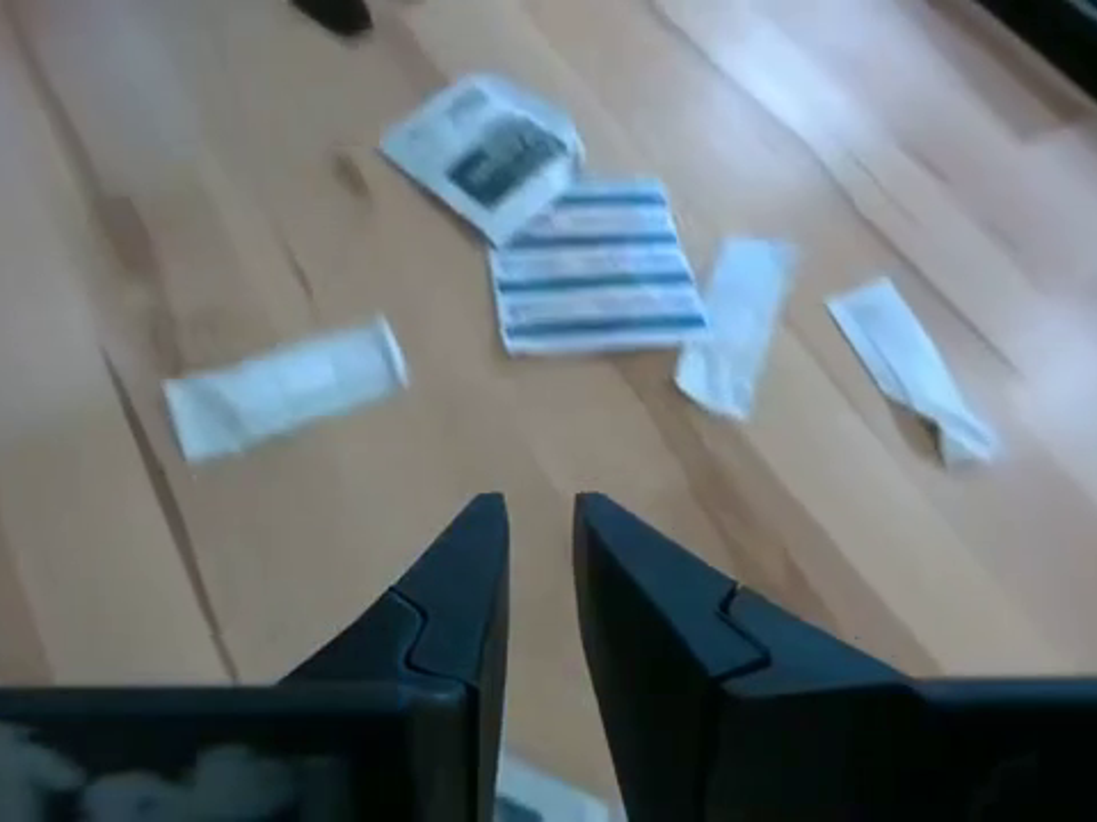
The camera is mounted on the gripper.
Give your best guess for how wide the striped packet at pixel x=597, y=295 is. In mm, please. Digits only. 60
Distance of the striped strip at pixel x=684, y=320 from the lens, in mm? Digits only. 215
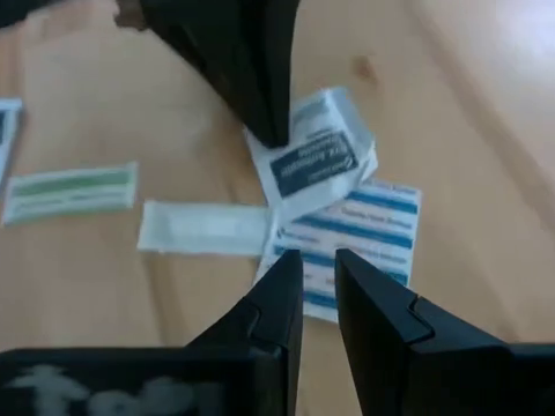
Distance of the striped strip at pixel x=391, y=238 from the lens, in mm? Digits only. 158
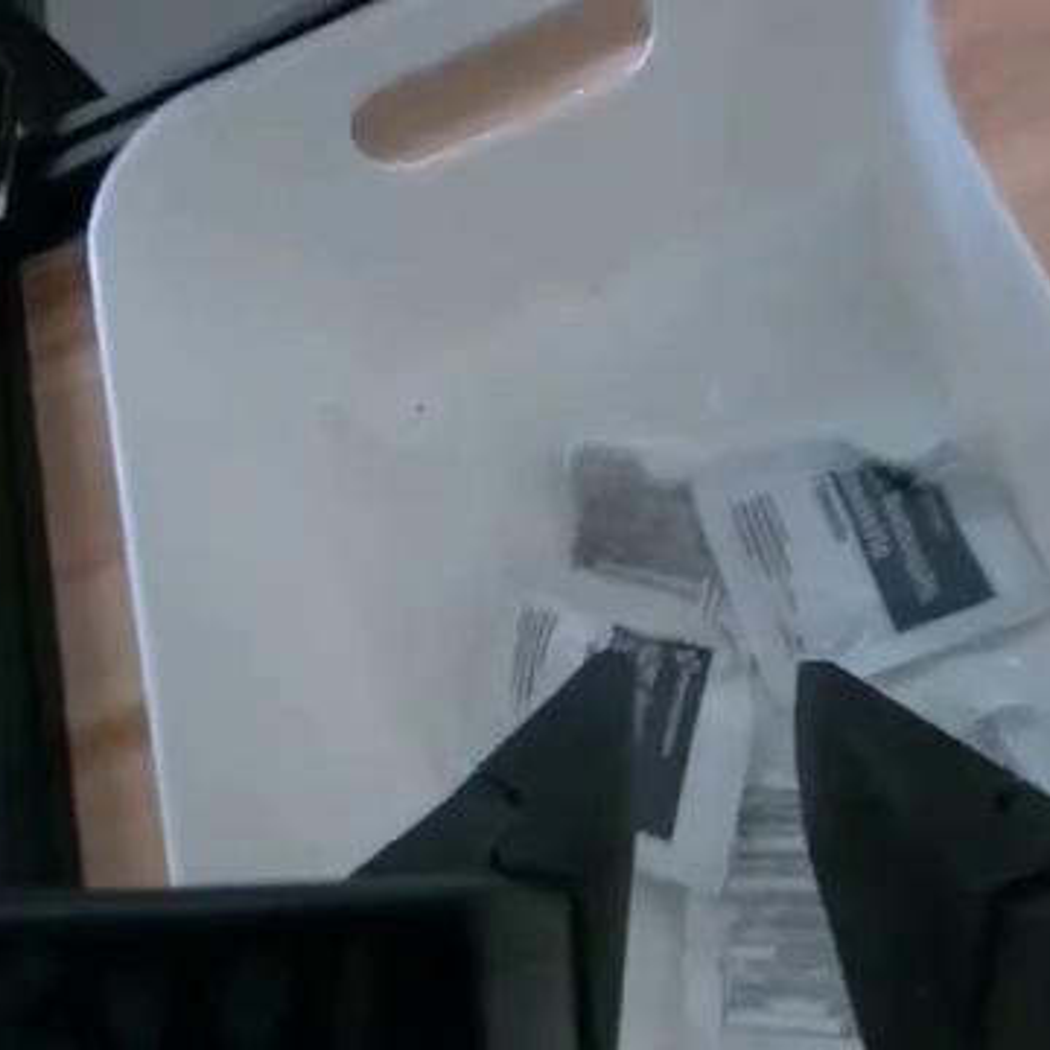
Distance of the white packet at pixel x=879, y=564 from the lens, in mm? Digits only. 182
